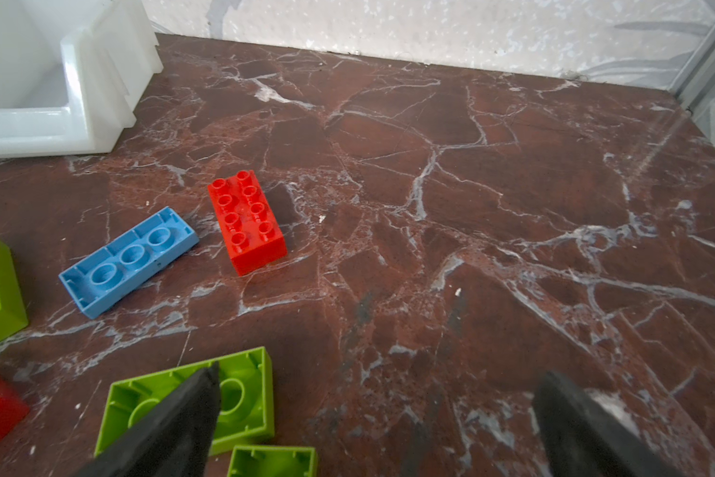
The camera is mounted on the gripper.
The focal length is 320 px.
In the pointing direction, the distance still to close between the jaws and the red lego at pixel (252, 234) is 4.2 inches.
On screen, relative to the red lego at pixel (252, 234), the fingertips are lower.
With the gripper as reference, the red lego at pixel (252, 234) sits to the left.
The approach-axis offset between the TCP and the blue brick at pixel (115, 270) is 3.4 inches.
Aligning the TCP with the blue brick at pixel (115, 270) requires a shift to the left.
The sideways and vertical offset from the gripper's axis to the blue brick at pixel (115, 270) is 5.6 inches to the left and 1.1 inches down.
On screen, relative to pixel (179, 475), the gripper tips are higher.
